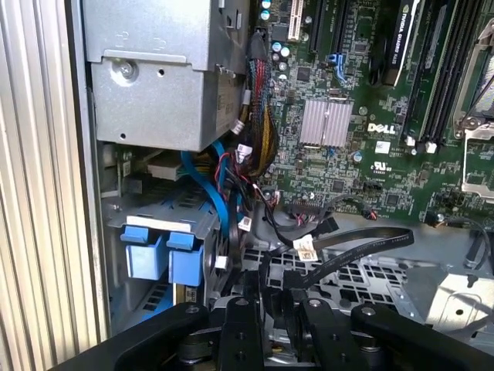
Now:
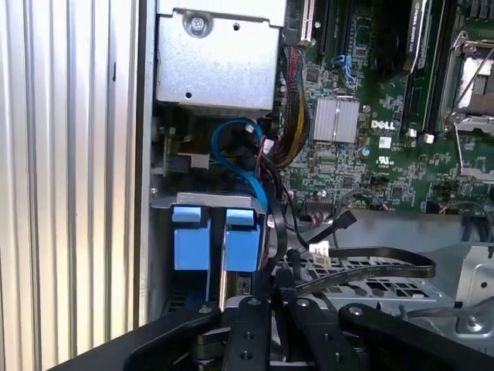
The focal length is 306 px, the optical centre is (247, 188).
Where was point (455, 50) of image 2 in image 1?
[479, 43]
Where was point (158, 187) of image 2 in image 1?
[119, 203]
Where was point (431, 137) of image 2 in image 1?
[434, 146]
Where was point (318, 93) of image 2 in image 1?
[309, 94]
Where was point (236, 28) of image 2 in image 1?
[162, 72]
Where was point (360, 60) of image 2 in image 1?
[359, 57]
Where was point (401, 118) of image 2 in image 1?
[404, 122]
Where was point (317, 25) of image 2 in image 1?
[308, 21]
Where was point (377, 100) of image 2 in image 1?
[376, 101]
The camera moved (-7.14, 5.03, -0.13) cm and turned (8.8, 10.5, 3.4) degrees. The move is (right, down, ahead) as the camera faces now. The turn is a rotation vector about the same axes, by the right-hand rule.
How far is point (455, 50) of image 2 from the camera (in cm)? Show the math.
In image 1: (479, 43)
Lens distortion: small
With the camera's turn undone = (479, 43) rotated by (-8.8, -10.5, -3.4) degrees = (385, 99)
Shift in x = 385 - 455 = -70 px
Pixels from centre = 385 - 247 = 138 px
Depth = (focal length · move right - pixels from centre · move ahead) / shift = (306 · (-7.14) - 138 · (-0.13)) / (-70) = (-2184.84 - (-17.94)) / (-70) = -2166.9 / (-70) = 31.0 cm
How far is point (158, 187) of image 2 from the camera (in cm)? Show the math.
In image 1: (119, 203)
Lens distortion: small
With the camera's turn undone = (119, 203) rotated by (-8.8, -10.5, -3.4) degrees = (45, 265)
Shift in x = 45 - 158 = -113 px
Pixels from centre = 45 - 247 = -202 px
Depth = (focal length · move right - pixels from centre · move ahead) / shift = (306 · (-7.14) - (-202) · (-0.13)) / (-113) = (-2184.84 - 26.26) / (-113) = -2211.1 / (-113) = 19.6 cm
